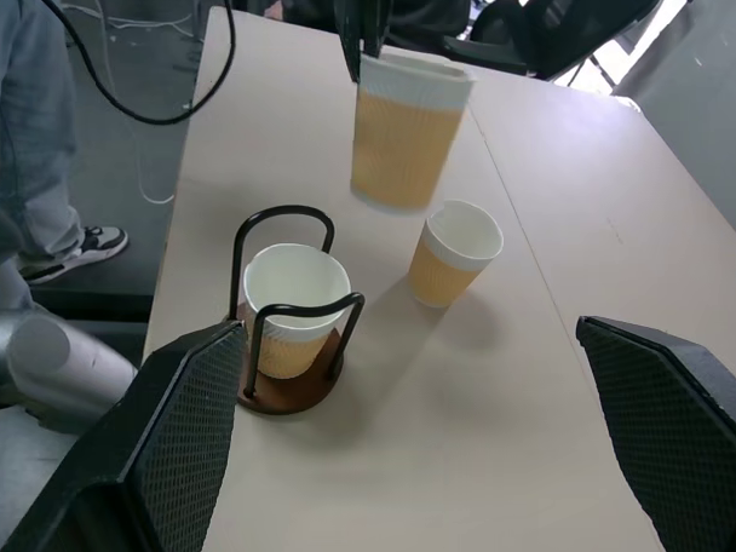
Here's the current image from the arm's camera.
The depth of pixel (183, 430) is 2.8 in.
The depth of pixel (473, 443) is 15.4 in.
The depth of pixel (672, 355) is 3.0 in.
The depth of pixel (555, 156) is 28.0 in.
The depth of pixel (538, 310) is 19.8 in.
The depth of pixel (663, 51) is 39.8 in.
